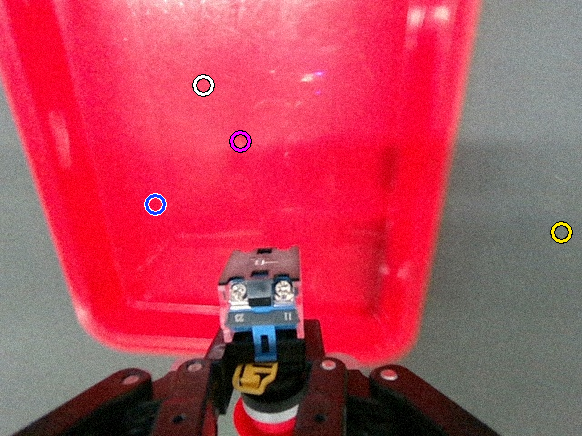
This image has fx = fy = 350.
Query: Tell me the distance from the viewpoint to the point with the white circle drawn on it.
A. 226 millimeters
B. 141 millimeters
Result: A
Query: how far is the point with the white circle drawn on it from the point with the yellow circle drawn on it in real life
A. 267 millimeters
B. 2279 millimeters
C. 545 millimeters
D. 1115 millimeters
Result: A
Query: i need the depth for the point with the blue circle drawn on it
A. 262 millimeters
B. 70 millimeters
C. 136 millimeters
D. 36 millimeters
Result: A
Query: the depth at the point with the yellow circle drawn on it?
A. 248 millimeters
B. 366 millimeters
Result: A
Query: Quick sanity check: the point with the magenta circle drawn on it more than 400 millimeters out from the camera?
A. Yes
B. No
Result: B
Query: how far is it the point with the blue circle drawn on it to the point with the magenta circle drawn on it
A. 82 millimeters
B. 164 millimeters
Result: A
